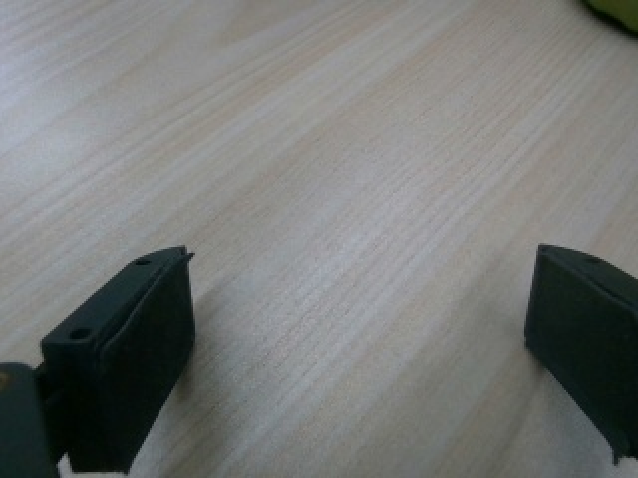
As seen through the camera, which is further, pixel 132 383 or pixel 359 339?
pixel 359 339

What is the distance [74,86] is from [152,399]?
0.391ft

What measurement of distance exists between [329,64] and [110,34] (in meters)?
0.081

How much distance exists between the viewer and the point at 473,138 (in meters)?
0.134

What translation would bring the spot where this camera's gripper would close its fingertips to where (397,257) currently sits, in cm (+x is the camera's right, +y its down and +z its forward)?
(0.9, -0.3, 0.1)

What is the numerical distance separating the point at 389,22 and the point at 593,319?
0.131m

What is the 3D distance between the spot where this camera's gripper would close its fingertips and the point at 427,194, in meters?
0.030

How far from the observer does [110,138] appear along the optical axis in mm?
134

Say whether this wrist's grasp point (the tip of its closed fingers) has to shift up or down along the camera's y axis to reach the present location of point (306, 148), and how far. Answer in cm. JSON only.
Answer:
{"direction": "up", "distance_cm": 3.5}

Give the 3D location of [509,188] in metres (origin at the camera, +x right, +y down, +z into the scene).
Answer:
(0.056, -0.015, 0.125)

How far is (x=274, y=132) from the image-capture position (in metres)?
0.135

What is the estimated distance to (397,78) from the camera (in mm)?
147

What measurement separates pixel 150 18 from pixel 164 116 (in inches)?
2.01

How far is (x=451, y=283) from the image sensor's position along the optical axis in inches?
4.37

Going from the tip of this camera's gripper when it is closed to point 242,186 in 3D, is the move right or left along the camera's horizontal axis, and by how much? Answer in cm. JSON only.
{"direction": "left", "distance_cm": 3.4}

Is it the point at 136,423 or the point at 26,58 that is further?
the point at 26,58

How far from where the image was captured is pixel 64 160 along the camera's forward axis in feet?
0.426

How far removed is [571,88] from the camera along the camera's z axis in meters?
0.145

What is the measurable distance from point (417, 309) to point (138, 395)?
0.067 metres

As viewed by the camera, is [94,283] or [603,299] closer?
[603,299]

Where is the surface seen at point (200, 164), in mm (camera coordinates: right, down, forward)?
(-35, -22, 129)

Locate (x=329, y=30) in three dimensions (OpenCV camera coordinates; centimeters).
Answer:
(0.4, -7.7, 15.9)

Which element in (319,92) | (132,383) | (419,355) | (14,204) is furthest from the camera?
(319,92)

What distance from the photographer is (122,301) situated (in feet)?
0.217

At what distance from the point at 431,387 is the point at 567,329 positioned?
0.109 feet

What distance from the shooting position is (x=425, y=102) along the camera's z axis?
14.2 cm

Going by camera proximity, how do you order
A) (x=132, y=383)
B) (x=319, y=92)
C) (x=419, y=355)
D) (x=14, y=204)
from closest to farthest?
(x=132, y=383), (x=419, y=355), (x=14, y=204), (x=319, y=92)
